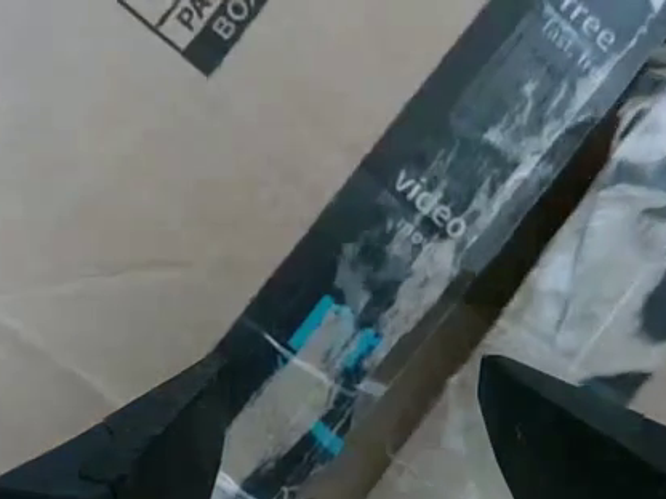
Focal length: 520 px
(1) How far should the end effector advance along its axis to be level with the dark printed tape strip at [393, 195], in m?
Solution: 0.015 m
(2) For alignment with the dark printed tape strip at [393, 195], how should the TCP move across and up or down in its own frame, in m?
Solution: right by 0.007 m and up by 0.037 m
